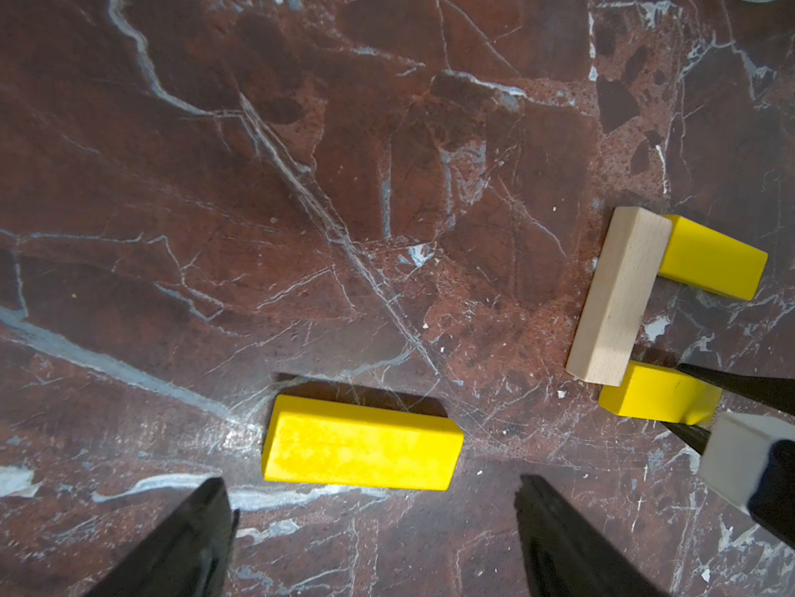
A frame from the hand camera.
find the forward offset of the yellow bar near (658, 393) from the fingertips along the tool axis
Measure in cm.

About 10.3 centimeters.

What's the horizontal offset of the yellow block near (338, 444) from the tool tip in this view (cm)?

Left 1.5 centimeters.

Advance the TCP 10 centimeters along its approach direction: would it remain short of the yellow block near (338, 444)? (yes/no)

No.

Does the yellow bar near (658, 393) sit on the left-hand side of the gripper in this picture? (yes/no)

No.

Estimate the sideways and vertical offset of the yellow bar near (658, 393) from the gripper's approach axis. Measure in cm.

Right 17.2 centimeters and down 5.8 centimeters.

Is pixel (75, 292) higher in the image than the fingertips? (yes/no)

Yes.

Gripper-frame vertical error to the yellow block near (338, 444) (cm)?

Down 3.4 centimeters.

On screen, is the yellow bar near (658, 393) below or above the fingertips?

Above.

